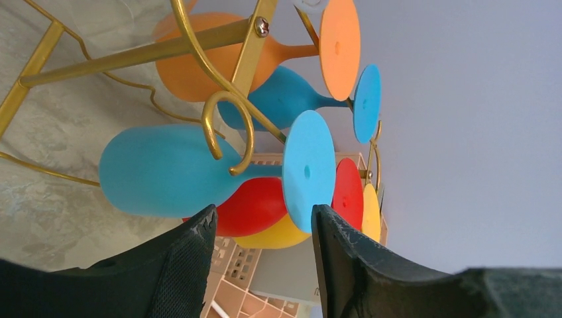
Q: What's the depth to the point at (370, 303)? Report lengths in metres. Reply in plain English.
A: Measured from the camera, the point at (370, 303) is 0.064 metres away.
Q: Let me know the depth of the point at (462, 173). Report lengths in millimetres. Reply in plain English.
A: The point at (462, 173) has a depth from the camera of 522 millimetres.
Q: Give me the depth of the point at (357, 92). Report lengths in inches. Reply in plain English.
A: The range from the camera to the point at (357, 92) is 9.6 inches.
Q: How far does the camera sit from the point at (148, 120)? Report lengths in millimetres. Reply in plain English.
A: The point at (148, 120) lies at roughly 449 millimetres from the camera.
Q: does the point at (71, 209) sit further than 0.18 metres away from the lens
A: yes
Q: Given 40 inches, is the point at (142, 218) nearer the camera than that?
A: yes
